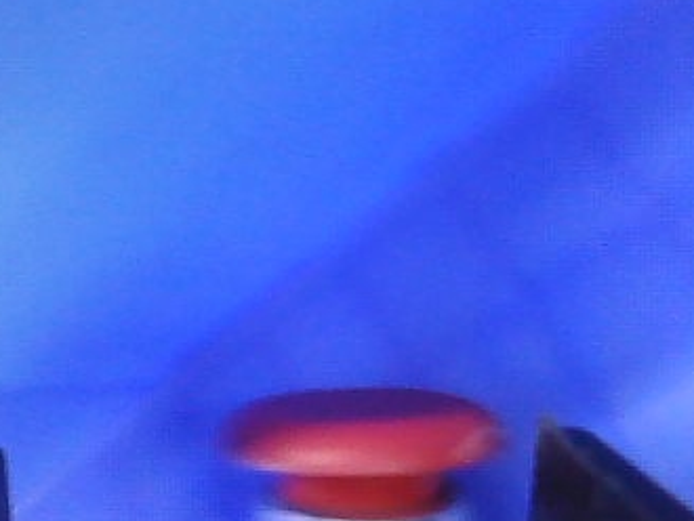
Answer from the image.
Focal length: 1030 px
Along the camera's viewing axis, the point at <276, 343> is 18.5 cm out.
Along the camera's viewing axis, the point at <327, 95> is 12.7 cm out.
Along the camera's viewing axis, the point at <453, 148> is 15.5 cm out.
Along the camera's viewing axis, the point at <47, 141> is 11.0 cm out.
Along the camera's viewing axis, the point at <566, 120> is 15.8 cm out.
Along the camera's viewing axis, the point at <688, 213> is 15.2 cm out.
